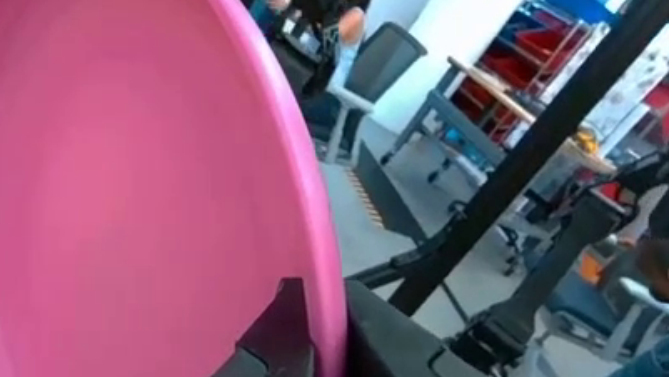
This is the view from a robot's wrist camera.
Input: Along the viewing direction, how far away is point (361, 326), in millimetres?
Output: 80 millimetres
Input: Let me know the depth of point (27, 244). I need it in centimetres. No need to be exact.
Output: 18 centimetres
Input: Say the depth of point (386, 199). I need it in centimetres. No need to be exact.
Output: 362 centimetres
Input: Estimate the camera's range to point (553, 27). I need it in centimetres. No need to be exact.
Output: 488 centimetres
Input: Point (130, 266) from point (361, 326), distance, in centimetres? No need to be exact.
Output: 10 centimetres
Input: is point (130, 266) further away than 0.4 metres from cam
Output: no
